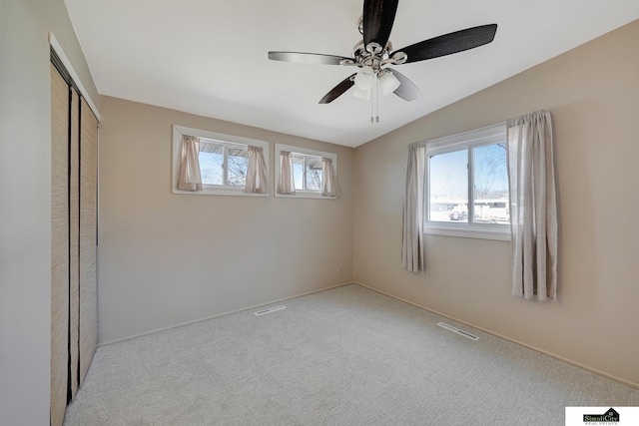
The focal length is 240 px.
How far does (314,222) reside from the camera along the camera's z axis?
3.96 meters

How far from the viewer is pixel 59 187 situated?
1.44 metres

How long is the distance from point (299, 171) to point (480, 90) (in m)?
2.56

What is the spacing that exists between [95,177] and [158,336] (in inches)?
68.2

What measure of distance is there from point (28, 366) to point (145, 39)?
2.10 metres

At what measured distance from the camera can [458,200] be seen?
120 inches

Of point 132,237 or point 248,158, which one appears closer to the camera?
point 132,237

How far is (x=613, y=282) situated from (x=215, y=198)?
12.9 ft

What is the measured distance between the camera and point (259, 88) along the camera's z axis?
2.48 meters

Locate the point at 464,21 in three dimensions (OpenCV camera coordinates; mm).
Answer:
(1091, -1440, 1811)

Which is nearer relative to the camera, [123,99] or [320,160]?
[123,99]

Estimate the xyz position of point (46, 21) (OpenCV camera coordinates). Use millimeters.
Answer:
(-1391, -977, 1229)

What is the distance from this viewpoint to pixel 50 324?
49.2 inches

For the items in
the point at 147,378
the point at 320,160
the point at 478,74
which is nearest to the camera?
the point at 147,378

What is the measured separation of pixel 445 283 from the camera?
3080 mm

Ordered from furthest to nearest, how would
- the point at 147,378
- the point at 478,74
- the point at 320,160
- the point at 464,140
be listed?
1. the point at 320,160
2. the point at 464,140
3. the point at 478,74
4. the point at 147,378

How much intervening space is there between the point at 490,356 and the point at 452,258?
1097mm

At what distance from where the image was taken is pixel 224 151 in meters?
3.16

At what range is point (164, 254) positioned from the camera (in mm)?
2719

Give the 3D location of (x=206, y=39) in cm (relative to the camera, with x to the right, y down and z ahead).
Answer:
(-86, -132, 183)

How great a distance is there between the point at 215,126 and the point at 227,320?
2.41 meters

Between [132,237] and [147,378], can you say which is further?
[132,237]

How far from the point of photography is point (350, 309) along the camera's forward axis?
330 centimetres
